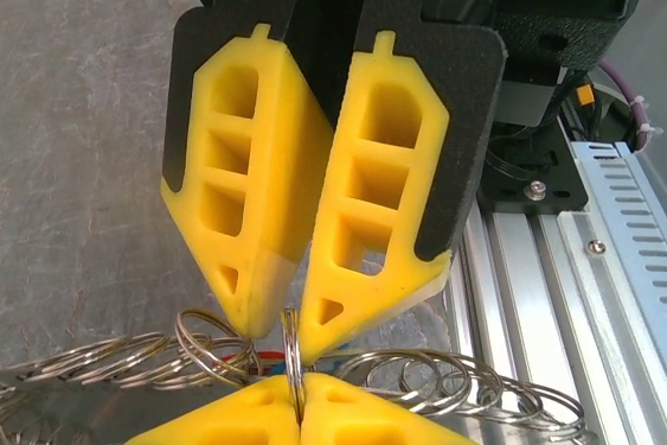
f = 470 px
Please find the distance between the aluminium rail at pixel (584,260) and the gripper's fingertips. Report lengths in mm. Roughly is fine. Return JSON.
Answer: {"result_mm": 264}
